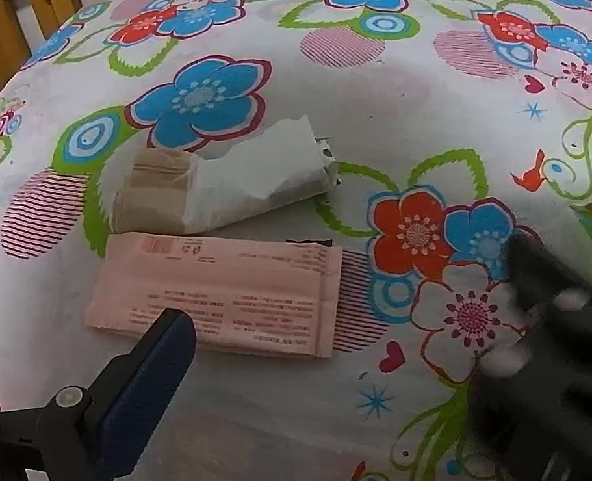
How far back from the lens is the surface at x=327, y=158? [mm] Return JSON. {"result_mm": 142}
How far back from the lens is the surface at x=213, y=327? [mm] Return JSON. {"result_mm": 124}
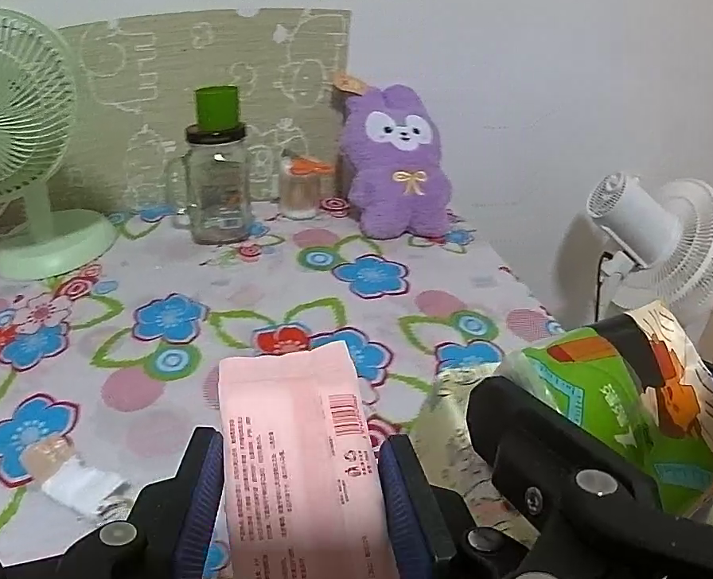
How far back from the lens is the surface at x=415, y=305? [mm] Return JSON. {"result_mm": 491}
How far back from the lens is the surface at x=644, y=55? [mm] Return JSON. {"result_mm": 718}
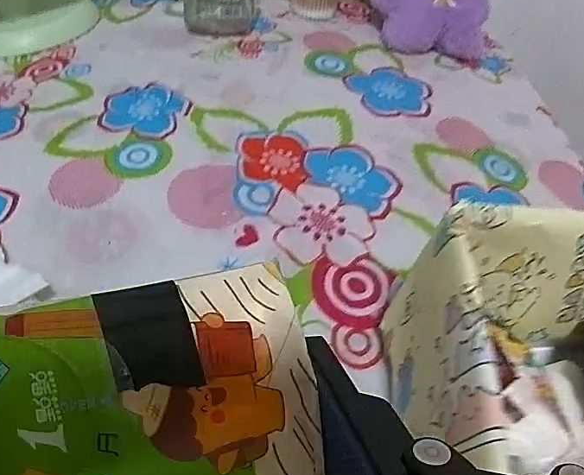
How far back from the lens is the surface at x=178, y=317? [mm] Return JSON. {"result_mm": 104}
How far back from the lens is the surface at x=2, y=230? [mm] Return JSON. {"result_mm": 303}
